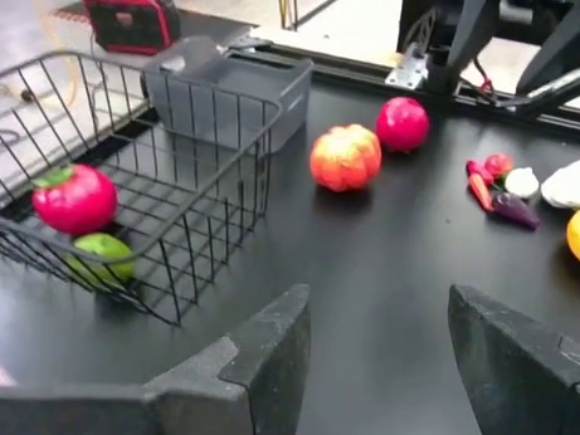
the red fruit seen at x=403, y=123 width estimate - 7.1 centimeters
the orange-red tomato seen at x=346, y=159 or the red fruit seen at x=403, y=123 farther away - the red fruit
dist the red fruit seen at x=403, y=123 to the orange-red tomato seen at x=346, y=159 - 11.8 centimeters
